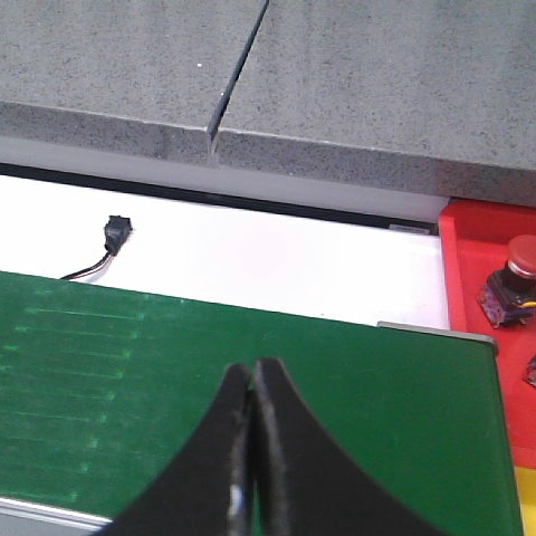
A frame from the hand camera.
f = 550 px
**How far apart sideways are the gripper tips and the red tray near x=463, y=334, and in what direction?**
right: 5.4 inches

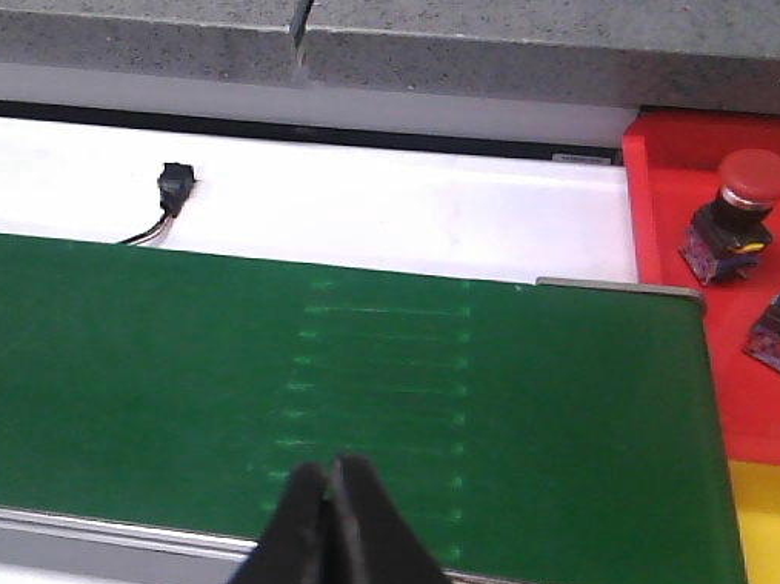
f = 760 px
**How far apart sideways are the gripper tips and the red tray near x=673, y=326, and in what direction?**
right: 6.1 inches

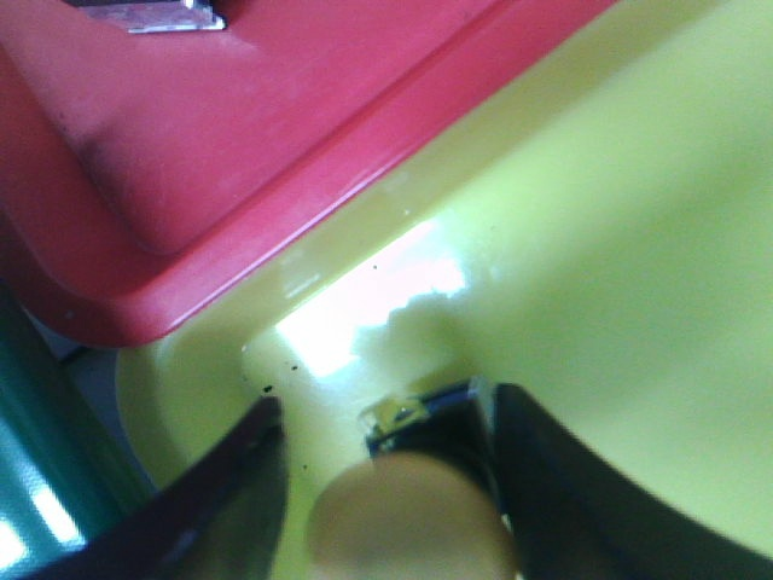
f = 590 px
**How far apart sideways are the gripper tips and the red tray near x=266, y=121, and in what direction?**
left: 1.5 inches

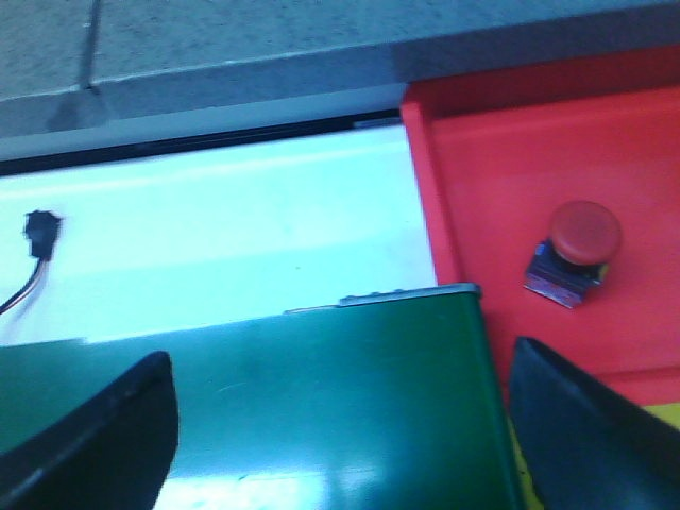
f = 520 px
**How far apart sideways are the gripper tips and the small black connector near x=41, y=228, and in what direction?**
left: 9.1 inches

